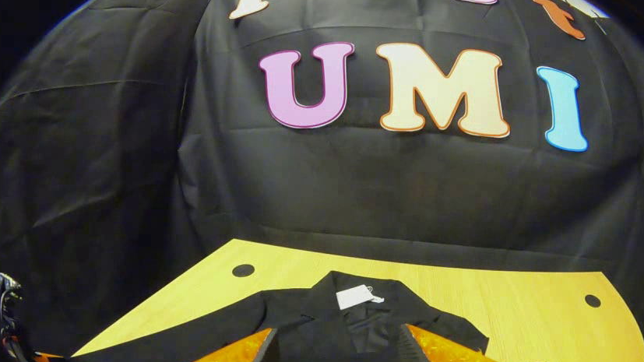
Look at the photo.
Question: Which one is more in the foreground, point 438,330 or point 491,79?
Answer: point 438,330

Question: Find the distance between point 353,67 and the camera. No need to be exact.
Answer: 683mm

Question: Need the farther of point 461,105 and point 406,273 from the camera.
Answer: point 461,105

